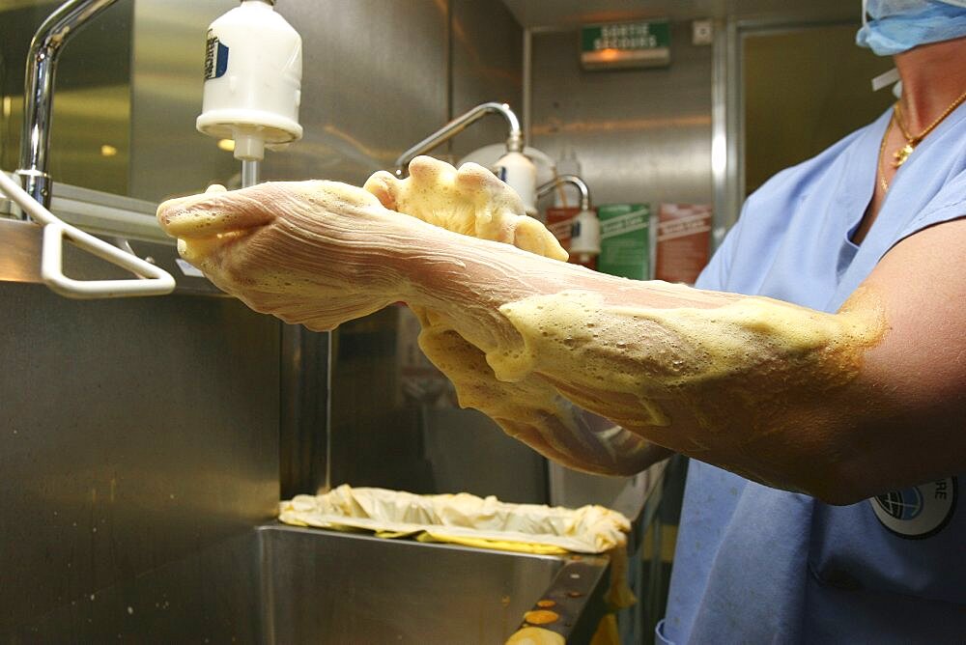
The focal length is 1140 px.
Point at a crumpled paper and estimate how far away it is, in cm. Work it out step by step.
Location: (461, 518)
Edge pixels: (281, 504), (623, 533)
Apparent size = sqrt((623 - 281)^2 + (533 - 504)^2) = 343 px
True size ≈ 43.7 cm
Distance = focal length * true size / apparent size = 1140 * 43.7 / 343 = 145.2 cm
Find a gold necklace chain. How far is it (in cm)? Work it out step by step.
Location: (884, 154)
Edge pixels: (882, 191), (893, 114)
Apparent size = sqrt((893 - 882)^2 + (191 - 114)^2) = 78 px
True size ≈ 7.8 cm
Distance = focal length * true size / apparent size = 1140 * 7.8 / 78 = 114.0 cm
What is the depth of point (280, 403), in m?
1.564
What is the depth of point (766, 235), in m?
1.254
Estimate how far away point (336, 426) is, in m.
1.685
